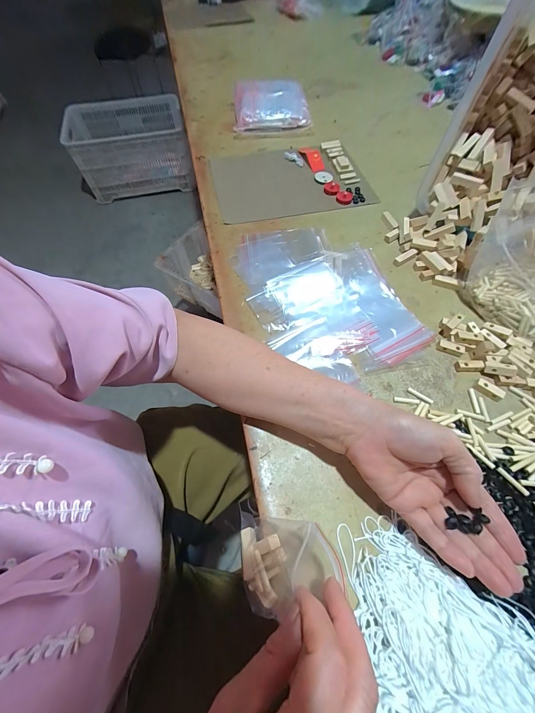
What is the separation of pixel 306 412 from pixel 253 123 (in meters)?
0.697

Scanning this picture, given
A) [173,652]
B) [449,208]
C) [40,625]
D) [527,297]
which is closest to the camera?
[40,625]

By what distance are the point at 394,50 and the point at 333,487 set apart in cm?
129.4

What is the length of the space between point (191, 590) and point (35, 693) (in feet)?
0.782

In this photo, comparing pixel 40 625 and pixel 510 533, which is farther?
pixel 510 533

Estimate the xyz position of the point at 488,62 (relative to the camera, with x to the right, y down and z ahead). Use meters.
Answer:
(0.264, -0.352, 0.332)

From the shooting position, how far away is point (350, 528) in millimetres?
270

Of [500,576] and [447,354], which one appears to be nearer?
[500,576]

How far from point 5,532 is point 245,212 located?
0.505 meters

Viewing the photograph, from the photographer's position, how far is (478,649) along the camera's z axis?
20.4 centimetres

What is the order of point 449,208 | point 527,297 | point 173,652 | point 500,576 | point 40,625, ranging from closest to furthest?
point 40,625 → point 500,576 → point 173,652 → point 527,297 → point 449,208

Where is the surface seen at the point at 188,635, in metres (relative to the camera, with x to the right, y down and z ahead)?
(-0.101, 0.355, 0.355)

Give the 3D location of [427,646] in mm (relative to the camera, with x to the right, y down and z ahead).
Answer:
(120, 218, 209)

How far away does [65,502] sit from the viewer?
0.227 meters

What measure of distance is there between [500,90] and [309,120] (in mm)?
379

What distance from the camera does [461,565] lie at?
215 mm

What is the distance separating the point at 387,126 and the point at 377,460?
781mm

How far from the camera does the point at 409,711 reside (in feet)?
0.656

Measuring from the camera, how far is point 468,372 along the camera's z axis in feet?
1.136

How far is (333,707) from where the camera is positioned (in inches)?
5.25

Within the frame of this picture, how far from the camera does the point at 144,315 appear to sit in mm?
283

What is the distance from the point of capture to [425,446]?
22.3 centimetres

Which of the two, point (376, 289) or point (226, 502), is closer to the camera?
point (376, 289)
